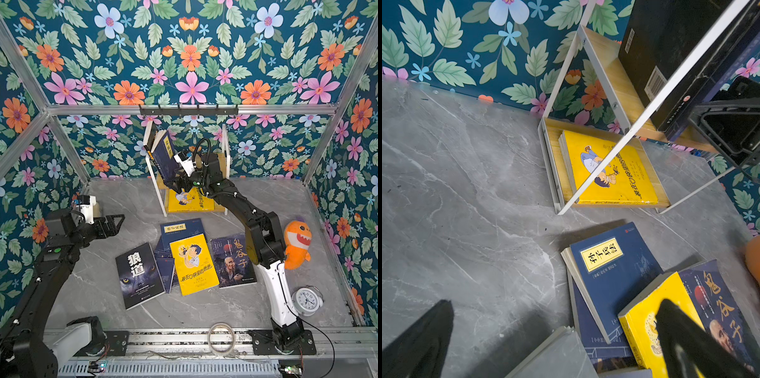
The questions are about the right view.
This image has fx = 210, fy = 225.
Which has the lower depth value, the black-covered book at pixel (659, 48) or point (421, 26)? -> Closer: the black-covered book at pixel (659, 48)
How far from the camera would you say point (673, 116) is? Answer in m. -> It's roughly 0.243m from the lens.
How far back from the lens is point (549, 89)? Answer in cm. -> Looks like 49.8cm.
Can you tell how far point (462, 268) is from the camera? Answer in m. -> Depth: 0.270m.
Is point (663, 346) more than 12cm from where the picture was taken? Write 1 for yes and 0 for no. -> 0
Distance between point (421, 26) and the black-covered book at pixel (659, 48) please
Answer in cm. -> Around 38.1cm.
